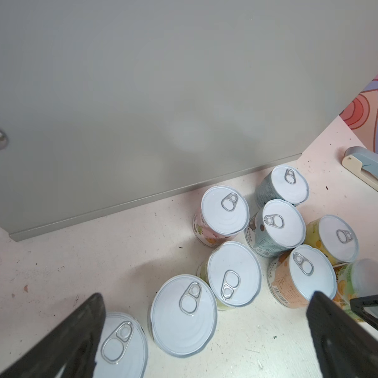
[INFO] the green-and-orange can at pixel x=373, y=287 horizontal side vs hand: right
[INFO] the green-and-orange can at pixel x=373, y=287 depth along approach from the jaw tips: 134 mm
